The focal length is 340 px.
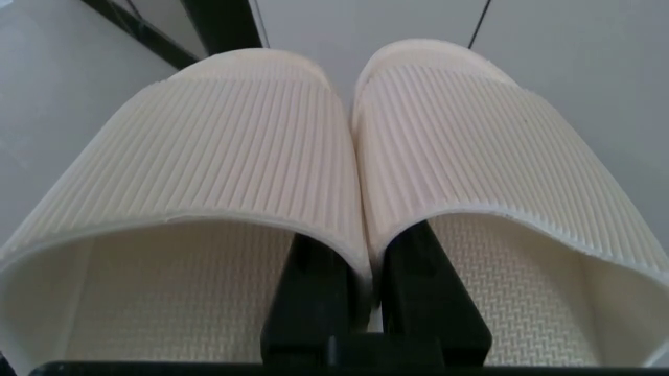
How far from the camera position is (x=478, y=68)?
6.71 inches

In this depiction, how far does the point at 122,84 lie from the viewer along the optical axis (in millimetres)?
935

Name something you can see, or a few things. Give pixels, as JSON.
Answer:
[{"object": "cream slippers", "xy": [251, 135]}]
